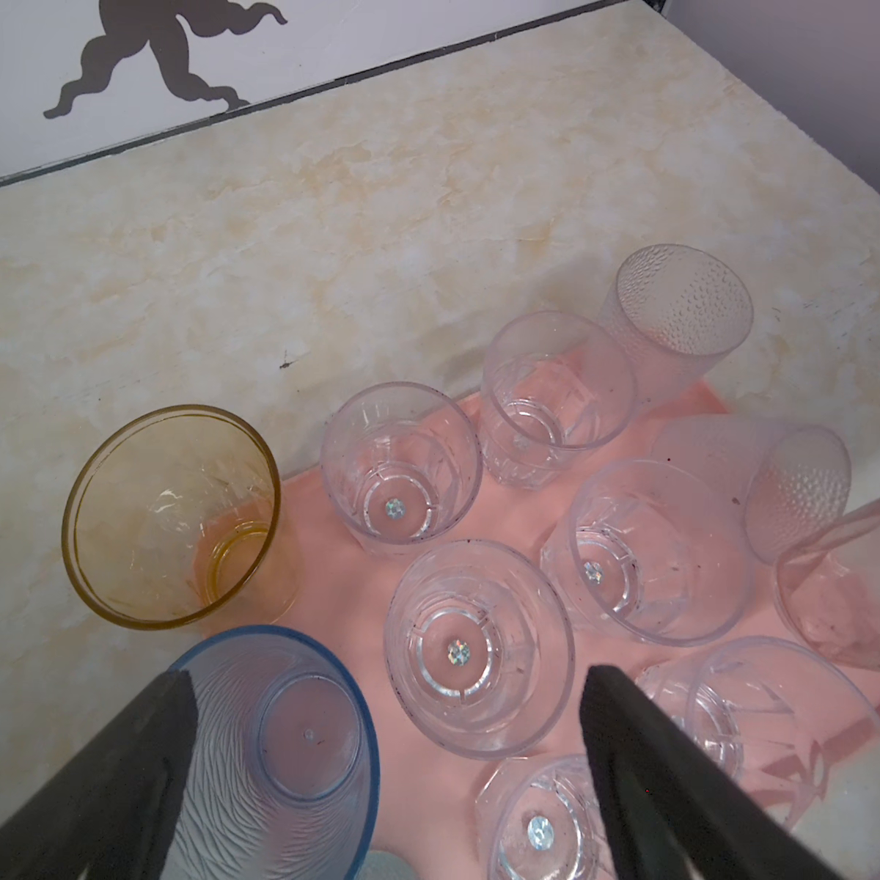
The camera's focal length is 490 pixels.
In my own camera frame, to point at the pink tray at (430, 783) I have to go down.
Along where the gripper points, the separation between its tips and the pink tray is 95 mm.
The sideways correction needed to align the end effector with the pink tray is 28 mm to the right.
